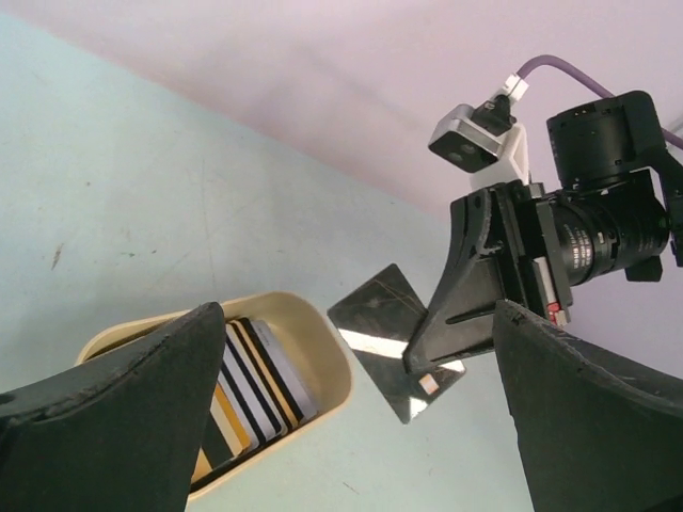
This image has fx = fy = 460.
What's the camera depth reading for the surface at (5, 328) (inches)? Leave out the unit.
10.4
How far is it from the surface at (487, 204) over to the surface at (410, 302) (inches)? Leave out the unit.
3.0
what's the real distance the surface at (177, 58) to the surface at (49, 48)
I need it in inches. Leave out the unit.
4.5
